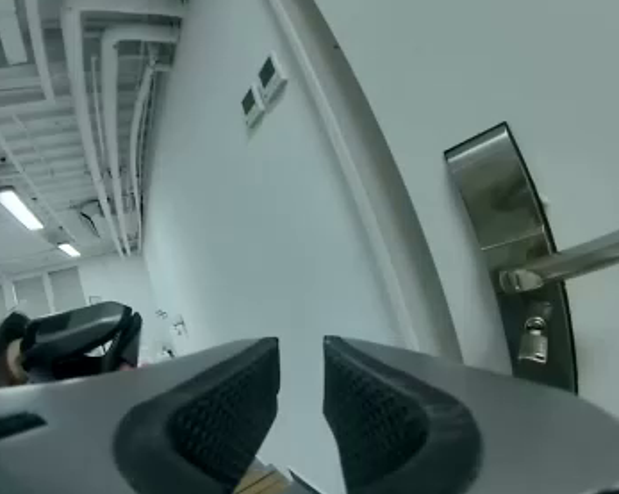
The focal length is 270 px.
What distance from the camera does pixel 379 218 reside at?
39.4cm

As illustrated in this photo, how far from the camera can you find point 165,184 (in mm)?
1577

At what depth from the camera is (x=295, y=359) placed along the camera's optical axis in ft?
2.579

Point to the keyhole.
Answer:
[536, 343]

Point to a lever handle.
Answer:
(596, 255)

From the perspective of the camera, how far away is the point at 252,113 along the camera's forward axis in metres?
0.618

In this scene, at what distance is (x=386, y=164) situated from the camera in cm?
35.5

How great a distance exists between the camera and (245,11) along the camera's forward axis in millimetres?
517

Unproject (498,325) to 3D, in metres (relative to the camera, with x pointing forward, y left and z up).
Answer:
(0.264, -0.206, -0.091)

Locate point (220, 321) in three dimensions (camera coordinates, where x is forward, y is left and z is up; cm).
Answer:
(129.7, 43.9, -38.1)

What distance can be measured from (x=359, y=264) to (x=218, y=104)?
68.2 cm

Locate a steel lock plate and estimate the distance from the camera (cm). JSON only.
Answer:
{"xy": [512, 239], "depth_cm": 22.9}

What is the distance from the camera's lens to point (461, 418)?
56mm

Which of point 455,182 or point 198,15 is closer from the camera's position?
point 455,182

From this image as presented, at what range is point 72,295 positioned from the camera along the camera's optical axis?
3.871 m

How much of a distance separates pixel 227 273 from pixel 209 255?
18.4cm

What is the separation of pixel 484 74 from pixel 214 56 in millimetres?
832

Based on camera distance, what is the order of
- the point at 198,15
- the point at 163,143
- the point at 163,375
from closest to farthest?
1. the point at 163,375
2. the point at 198,15
3. the point at 163,143

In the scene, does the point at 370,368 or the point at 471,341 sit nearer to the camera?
the point at 370,368

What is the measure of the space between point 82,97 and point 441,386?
5.827 ft
